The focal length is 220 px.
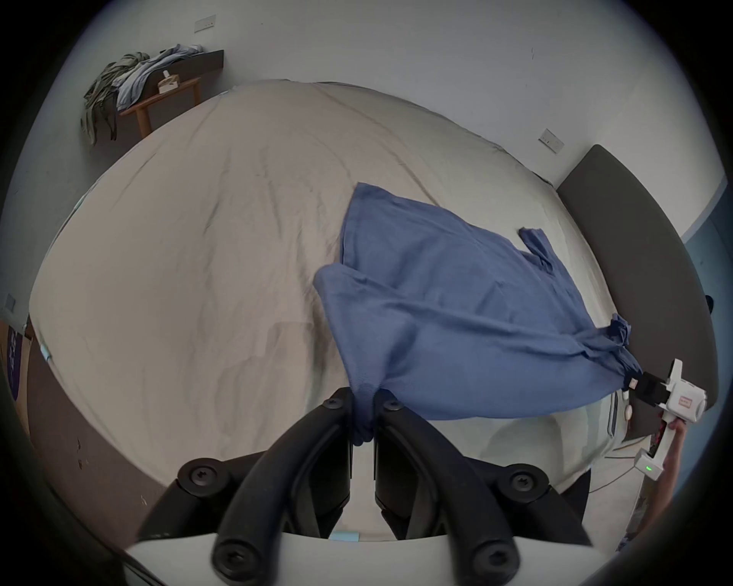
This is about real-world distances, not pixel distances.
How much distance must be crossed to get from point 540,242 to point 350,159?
1.688 feet

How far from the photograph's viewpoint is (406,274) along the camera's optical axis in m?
0.276

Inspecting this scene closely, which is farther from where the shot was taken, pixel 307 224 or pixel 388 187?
pixel 388 187

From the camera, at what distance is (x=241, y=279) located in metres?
0.241

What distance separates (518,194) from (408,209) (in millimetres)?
578

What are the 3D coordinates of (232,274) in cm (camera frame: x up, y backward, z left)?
(2.5, -24.0, 17.0)

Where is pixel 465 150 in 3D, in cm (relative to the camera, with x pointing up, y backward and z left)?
(55.8, -66.5, -38.1)

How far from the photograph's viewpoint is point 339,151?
16.45 inches

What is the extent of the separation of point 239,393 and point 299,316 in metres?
0.109

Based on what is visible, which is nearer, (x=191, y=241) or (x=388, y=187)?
(x=191, y=241)

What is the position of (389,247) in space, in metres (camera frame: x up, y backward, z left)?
(0.066, -0.299, -0.032)

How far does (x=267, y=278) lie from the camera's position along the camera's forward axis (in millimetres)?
250

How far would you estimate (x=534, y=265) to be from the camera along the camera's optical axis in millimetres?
405

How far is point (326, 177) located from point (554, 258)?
61.5cm

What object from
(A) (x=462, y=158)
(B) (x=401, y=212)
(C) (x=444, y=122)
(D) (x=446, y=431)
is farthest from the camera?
(C) (x=444, y=122)

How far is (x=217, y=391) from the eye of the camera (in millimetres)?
179

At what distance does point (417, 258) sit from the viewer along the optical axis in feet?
0.981

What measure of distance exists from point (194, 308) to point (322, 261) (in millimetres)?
176

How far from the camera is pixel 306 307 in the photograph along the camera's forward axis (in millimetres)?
247

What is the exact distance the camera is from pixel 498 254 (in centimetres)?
37.3

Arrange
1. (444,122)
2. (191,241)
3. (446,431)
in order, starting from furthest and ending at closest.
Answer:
1. (444,122)
2. (191,241)
3. (446,431)

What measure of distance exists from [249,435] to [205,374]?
3.13 inches

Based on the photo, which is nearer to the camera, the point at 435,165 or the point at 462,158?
the point at 435,165
